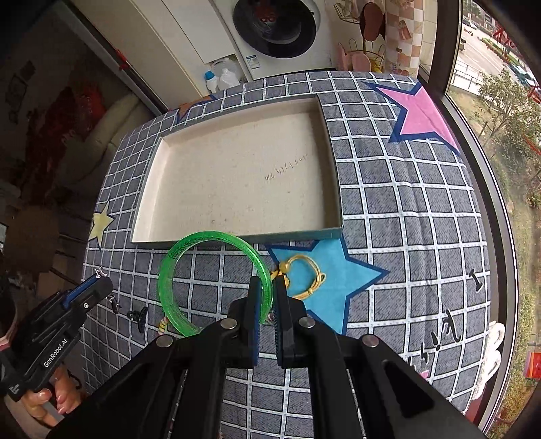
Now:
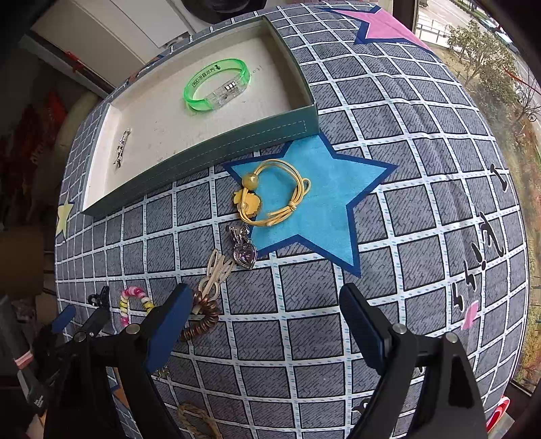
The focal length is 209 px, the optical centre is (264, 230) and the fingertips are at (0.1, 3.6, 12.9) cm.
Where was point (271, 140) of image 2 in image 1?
[305, 238]
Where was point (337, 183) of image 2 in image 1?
[344, 279]
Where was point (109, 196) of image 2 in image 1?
[163, 242]
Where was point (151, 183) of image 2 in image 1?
[202, 243]
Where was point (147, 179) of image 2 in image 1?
[202, 241]
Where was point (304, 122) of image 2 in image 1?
[332, 233]
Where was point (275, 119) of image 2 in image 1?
[311, 231]
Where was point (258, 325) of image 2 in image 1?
[271, 361]
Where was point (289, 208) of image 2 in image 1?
[308, 292]
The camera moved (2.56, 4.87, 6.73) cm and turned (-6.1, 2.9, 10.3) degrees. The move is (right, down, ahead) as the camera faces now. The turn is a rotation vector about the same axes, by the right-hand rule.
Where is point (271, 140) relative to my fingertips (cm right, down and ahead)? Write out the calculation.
Match in image 1: (305, 238)
Lens distortion: too large to triangulate
Depth ≈ 15.1 cm
Right of the camera ≈ 0.6 cm
Down from the camera ≈ -7.0 cm
Offset = (right, down, depth) − fingertips = (0.6, -7.0, 15.1) − (0.1, 3.6, 12.9) = (0.5, -10.6, 2.2) cm
Would the fingertips close on that exact spot? no
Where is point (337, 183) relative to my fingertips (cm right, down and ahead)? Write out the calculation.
Match in image 1: (344, 279)
Lens distortion: too large to triangulate
Depth ≈ 14.1 cm
Right of the camera ≈ 5.3 cm
Down from the camera ≈ -3.4 cm
Offset = (right, down, depth) − fingertips = (5.3, -3.4, 14.1) − (0.1, 3.6, 12.9) = (5.2, -7.0, 1.2) cm
Would the fingertips close on that exact spot? no
